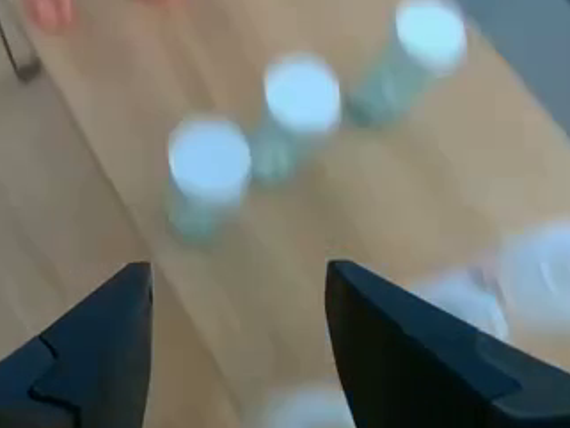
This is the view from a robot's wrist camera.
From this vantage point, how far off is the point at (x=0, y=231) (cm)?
35.2 cm
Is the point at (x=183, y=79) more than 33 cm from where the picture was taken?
no
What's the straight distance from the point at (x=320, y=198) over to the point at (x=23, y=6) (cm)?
16.0 cm
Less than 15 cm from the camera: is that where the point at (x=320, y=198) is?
no
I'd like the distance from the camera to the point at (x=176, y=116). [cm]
24.8 cm
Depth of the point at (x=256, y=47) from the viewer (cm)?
27.0 cm
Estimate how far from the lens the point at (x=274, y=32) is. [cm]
27.4 cm
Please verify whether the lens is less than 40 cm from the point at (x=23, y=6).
yes
